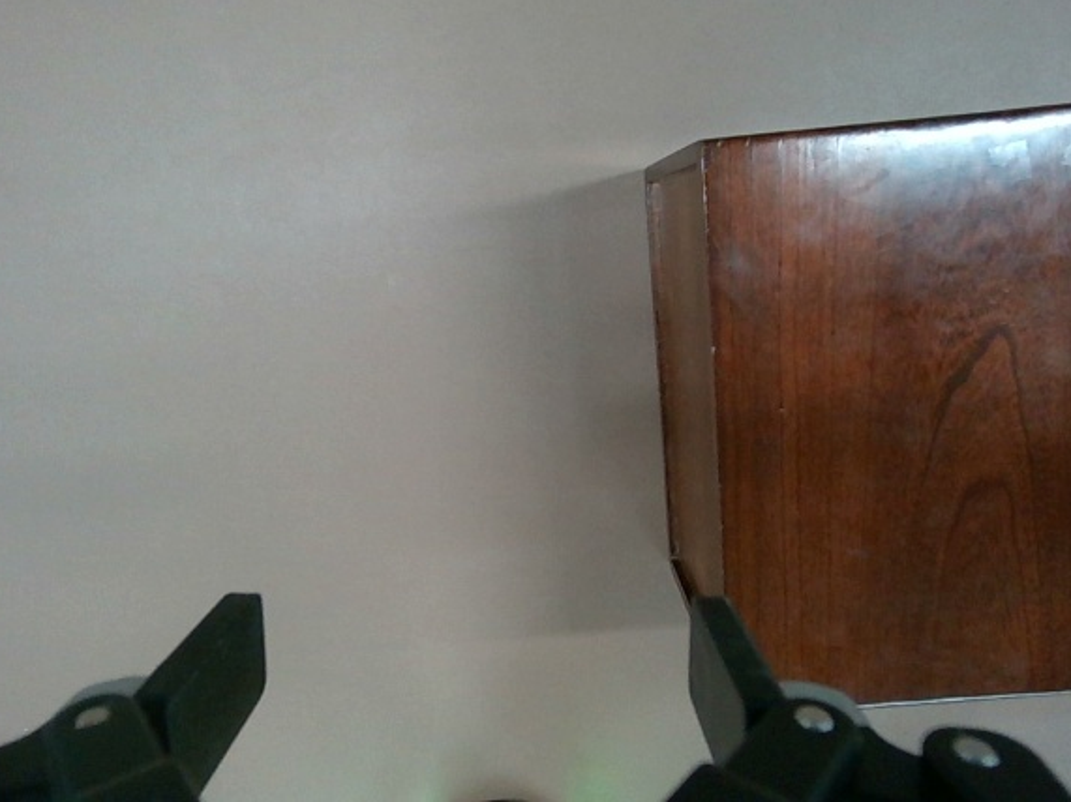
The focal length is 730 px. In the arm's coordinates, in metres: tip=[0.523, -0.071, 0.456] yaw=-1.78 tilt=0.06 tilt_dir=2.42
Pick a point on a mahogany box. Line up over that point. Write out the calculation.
Mahogany box: pixel (893, 390)
Going straight down, the gripper lands at: (527, 355)
Gap right in the picture ≈ 0.210 m
Gap up in the picture ≈ 0.007 m (measured parallel to the ground, though from here the point appears below the landing spot)
Picture right, in the arm's axes = (cos(yaw), sin(yaw)) = (cos(-1.78), sin(-1.78)) = (-0.208, -0.978)
Picture up, in the arm's axes = (-sin(yaw), cos(yaw)) = (0.978, -0.208)
Move = gap right · picture right + gap up · picture up = 0.210 · (-0.208, -0.978) + 0.007 · (0.978, -0.208) = (-0.037, -0.207) m
Goal = tip + move = (0.523, -0.071) + (-0.037, -0.207) = (0.486, -0.278) m
Distance to move = √((-0.037)² + (-0.207)²) = 0.210 m
Already lined up (within 0.02 m)? 0.210 ≥ 0.02, so no
